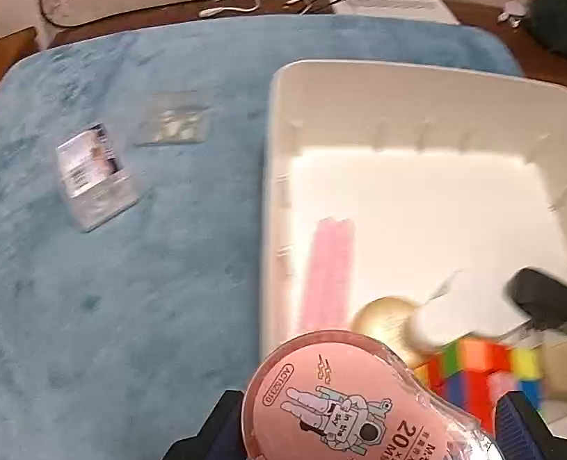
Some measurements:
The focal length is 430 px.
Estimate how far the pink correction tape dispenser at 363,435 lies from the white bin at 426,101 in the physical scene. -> Approximately 28.4 cm.
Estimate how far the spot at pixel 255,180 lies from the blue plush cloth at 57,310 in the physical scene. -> Approximately 18.3 cm.
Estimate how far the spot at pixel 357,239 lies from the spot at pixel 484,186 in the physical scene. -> Approximately 12.6 cm.
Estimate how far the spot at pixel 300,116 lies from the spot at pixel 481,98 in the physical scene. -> Approximately 14.4 cm.
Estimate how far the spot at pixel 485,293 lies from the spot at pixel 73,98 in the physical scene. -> Approximately 44.4 cm.
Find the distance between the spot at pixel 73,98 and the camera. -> Its depth is about 41.7 cm.
